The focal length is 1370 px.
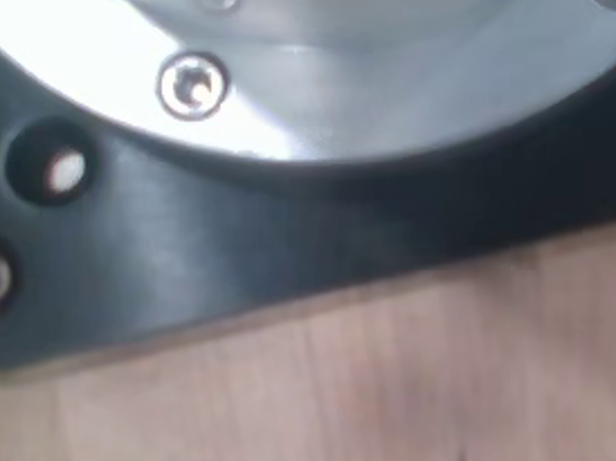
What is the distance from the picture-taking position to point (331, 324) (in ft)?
0.58

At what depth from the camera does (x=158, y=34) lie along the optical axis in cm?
17.0

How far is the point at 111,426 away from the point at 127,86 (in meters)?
0.04

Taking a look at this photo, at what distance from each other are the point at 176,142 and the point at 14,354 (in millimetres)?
35

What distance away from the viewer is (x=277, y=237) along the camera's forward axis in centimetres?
17.6

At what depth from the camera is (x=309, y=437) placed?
17.6 cm

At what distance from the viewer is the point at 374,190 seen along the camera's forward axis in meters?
0.17

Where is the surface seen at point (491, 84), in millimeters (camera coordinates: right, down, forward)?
(22, -17, 162)

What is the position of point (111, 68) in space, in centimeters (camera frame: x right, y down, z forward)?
(-2.4, -2.0, 17.1)

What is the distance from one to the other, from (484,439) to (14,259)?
0.213ft

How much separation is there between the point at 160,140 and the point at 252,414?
1.46 inches

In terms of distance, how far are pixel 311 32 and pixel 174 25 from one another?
0.67 inches

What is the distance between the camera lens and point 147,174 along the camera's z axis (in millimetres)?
180

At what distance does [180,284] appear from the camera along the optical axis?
17.7 cm

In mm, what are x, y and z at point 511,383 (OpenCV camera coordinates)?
(26, 19, 172)

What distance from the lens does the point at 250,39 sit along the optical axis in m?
0.17

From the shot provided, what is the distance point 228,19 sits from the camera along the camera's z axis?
0.17 meters

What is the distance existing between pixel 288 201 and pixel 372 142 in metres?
0.02
